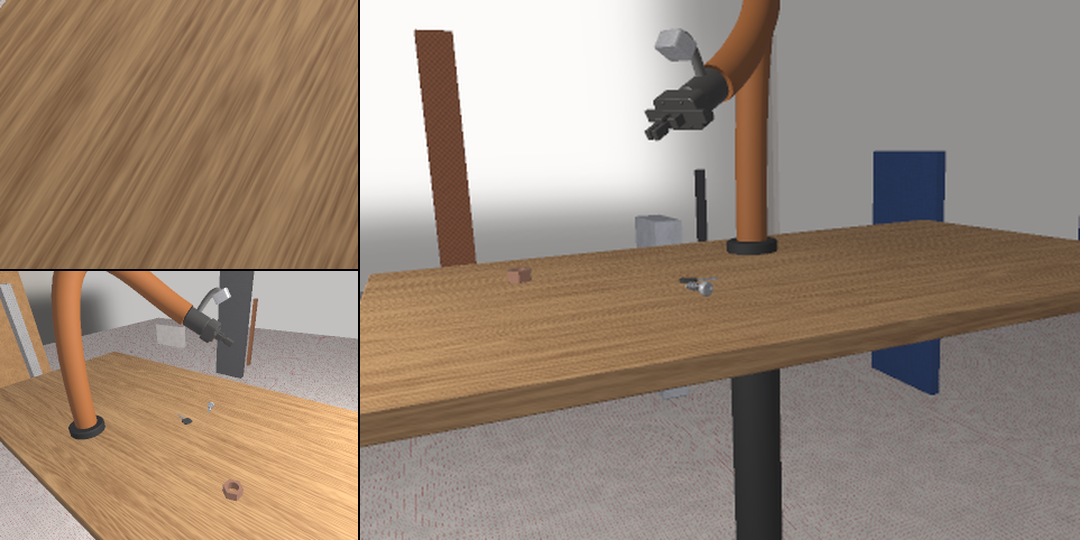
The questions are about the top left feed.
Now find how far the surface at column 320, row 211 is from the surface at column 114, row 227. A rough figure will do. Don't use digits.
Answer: Nine centimetres
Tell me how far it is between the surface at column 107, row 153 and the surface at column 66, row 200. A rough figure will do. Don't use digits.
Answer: Three centimetres
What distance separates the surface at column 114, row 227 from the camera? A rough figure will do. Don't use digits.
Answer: Thirty-three centimetres
